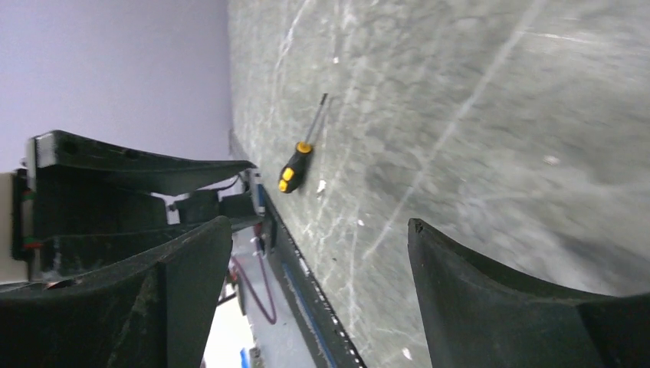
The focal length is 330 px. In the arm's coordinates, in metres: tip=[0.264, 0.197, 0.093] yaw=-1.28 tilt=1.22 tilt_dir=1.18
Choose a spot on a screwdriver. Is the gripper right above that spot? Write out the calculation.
Screwdriver: at (294, 170)
Going straight down, the gripper lands at: (458, 201)
Gap right in the picture: about -0.226 m
Gap up in the picture: about -0.022 m (as if seen from straight overhead; perspective puts the point's pixel above the landing spot)
Picture right, in the arm's axes = (cos(yaw), sin(yaw)) = (cos(-1.28), sin(-1.28)) = (0.287, -0.958)
Picture up, in the arm's axes = (-sin(yaw), cos(yaw)) = (0.958, 0.287)
Move = gap right * picture right + gap up * picture up = -0.226 * (0.287, -0.958) + (-0.022) * (0.958, 0.287) = (-0.086, 0.210) m
Target = tip + move = (0.264, 0.197) + (-0.086, 0.210) = (0.178, 0.407) m
Length of the move = sqrt((-0.086)^2 + 0.210^2) = 0.227 m
Lined up (within 0.02 m)? 0.227 >= 0.02, so no
